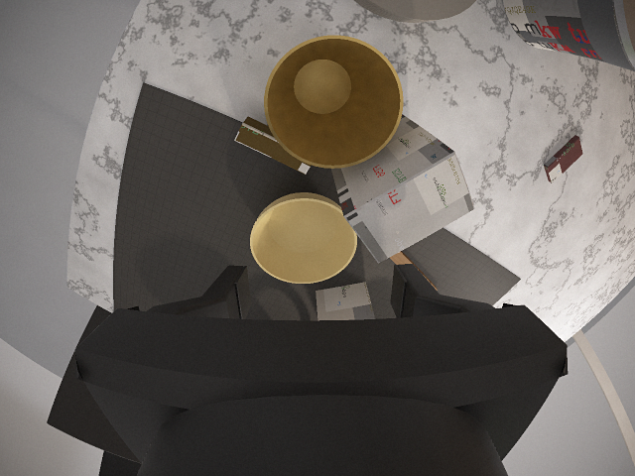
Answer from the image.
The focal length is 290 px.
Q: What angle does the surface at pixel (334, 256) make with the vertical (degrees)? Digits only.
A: 23
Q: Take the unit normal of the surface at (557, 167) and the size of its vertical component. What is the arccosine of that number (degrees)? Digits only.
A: 1
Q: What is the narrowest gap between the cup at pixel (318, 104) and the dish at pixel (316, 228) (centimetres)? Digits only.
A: 4
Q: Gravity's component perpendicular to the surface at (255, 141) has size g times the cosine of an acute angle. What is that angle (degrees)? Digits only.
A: 0
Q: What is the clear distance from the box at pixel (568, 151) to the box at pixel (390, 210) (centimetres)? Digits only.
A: 15
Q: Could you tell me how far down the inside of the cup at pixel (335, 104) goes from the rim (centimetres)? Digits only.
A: 7
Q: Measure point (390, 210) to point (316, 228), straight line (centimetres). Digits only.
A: 12
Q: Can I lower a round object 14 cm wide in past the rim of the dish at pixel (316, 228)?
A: No.
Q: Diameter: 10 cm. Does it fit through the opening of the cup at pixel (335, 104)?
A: No.
